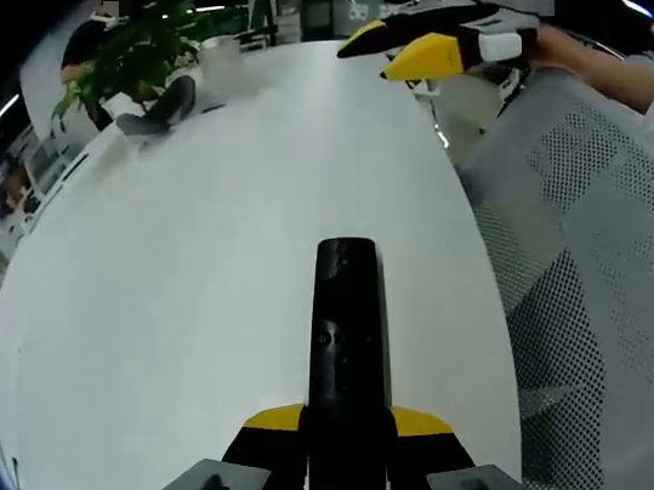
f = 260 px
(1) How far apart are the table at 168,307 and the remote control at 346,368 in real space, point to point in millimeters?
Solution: roughly 142 millimeters
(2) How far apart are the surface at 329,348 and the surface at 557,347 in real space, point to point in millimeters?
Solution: roughly 162 millimeters
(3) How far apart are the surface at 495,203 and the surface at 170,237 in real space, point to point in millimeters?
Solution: roughly 294 millimeters
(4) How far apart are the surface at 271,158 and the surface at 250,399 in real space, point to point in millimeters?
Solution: roughly 230 millimeters
